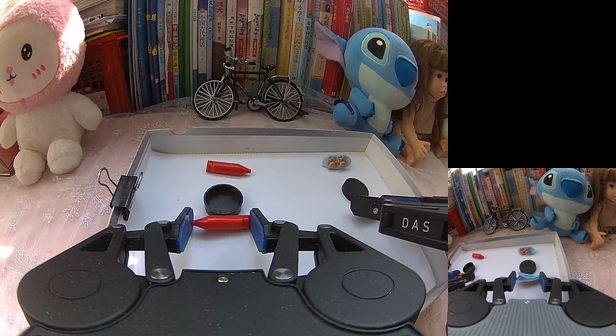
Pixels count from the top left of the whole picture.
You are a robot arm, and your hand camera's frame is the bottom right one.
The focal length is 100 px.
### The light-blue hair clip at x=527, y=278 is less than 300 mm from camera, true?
yes

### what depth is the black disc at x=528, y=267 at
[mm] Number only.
187

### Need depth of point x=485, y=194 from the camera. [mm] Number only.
280

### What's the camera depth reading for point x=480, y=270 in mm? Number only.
200

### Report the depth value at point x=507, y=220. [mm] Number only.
312

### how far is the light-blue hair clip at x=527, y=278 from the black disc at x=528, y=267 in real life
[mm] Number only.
35

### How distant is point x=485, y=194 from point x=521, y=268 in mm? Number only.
304

